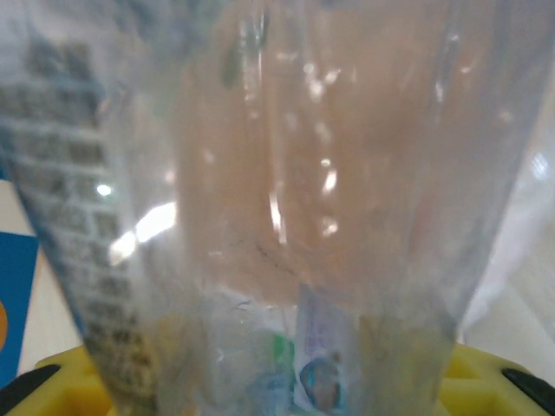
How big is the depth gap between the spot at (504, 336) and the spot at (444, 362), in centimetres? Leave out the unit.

29

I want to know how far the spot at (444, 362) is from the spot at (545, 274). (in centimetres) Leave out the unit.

38

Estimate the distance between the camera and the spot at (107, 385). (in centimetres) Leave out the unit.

6

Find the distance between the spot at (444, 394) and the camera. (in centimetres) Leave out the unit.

6

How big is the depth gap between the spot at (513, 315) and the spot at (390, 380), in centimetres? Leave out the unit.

30

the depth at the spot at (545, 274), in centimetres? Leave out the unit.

36

